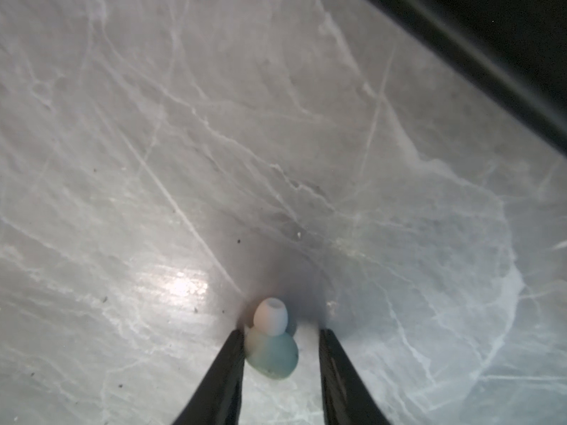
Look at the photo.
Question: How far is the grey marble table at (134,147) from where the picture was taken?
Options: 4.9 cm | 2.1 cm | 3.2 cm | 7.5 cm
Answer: 7.5 cm

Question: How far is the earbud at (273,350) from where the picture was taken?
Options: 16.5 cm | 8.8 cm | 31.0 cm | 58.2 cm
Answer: 8.8 cm

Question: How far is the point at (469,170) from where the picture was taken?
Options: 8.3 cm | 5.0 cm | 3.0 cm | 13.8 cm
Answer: 8.3 cm

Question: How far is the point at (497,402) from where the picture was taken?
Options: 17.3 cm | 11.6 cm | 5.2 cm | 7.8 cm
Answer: 11.6 cm

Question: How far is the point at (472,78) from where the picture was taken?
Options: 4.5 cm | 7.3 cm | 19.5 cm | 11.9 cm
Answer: 7.3 cm

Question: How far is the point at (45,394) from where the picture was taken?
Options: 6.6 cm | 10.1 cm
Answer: 10.1 cm

